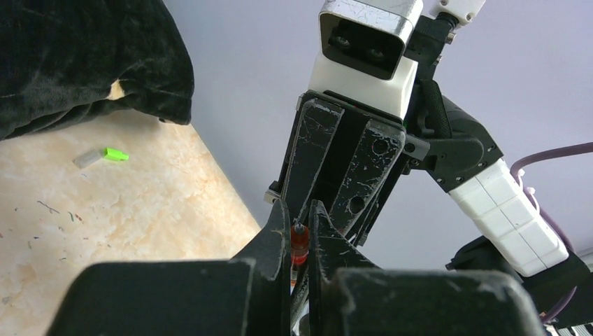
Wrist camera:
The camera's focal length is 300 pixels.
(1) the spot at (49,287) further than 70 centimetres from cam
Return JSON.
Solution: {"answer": false}
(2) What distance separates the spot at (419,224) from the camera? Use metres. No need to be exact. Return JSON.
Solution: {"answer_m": 0.71}
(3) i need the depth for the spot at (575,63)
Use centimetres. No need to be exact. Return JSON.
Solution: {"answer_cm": 57}
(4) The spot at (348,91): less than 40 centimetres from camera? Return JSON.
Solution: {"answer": true}
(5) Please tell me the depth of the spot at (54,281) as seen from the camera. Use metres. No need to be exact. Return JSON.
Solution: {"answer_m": 0.31}
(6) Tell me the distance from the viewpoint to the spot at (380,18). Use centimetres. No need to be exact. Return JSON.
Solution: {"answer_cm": 13}
